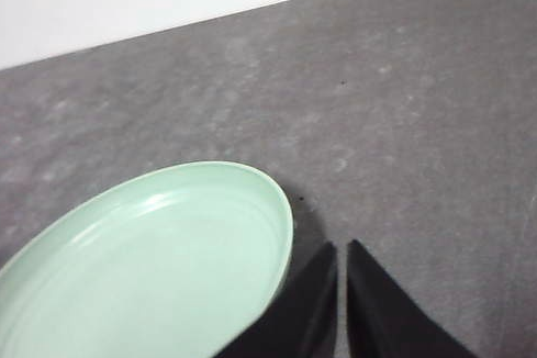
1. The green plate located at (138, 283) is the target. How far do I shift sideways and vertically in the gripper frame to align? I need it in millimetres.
127 millimetres to the left and 127 millimetres down.
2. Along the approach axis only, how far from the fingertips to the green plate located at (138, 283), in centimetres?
16 centimetres.
